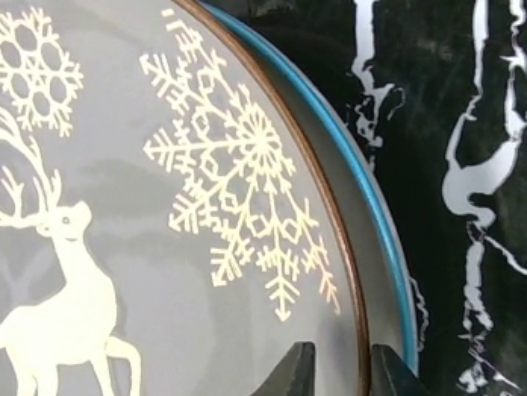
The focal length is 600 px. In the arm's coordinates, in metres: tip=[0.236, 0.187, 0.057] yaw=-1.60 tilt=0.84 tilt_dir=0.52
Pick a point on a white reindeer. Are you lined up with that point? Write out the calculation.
White reindeer: pixel (61, 331)
Where the gripper would land if it went straight down: (342, 357)
Error right in the picture ≈ -0.124 m
Error up in the picture ≈ -0.011 m, after correcting for the viewing angle (in raw pixels, the point is above the landing spot)
Picture right, in the arm's axes = (cos(yaw), sin(yaw)) = (cos(-1.60), sin(-1.60)) = (-0.029, -1.000)
Picture up, in the arm's axes = (-sin(yaw), cos(yaw)) = (1.000, -0.029)
Move = error right × picture right + error up × picture up = -0.124 × (-0.029, -1.000) + (-0.011) × (1.000, -0.029) = (-0.007, 0.124) m
Target = tip + move = (0.236, 0.187) + (-0.007, 0.124) = (0.229, 0.311) m
Length of the move = √((-0.007)² + 0.124²) = 0.124 m
Lined up (within 0.02 m)? 0.124 ≥ 0.02, so no
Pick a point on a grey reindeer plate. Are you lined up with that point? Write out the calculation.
Grey reindeer plate: pixel (124, 232)
Where the gripper would land if it went straight down: (342, 357)
Error right in the picture ≈ -0.087 m
Error up in the picture ≈ 0.026 m
Picture right, in the arm's axes = (cos(yaw), sin(yaw)) = (cos(-1.60), sin(-1.60)) = (-0.029, -1.000)
Picture up, in the arm's axes = (-sin(yaw), cos(yaw)) = (1.000, -0.029)
Move = error right × picture right + error up × picture up = -0.087 × (-0.029, -1.000) + 0.026 × (1.000, -0.029) = (0.029, 0.086) m
Target = tip + move = (0.236, 0.187) + (0.029, 0.086) = (0.265, 0.273) m
Length of the move = √(0.029² + 0.086²) = 0.091 m
Lined up (within 0.02 m)? 0.091 ≥ 0.02, so no
